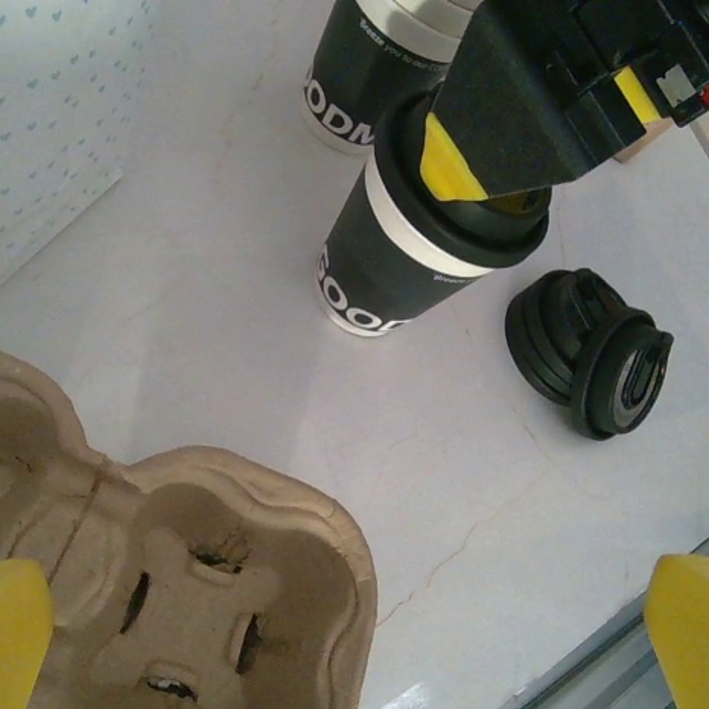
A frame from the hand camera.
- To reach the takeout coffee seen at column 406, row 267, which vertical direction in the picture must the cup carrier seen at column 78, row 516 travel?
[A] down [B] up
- B
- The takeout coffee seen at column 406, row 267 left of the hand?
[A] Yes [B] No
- B
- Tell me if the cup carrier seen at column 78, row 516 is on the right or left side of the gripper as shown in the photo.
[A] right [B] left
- B
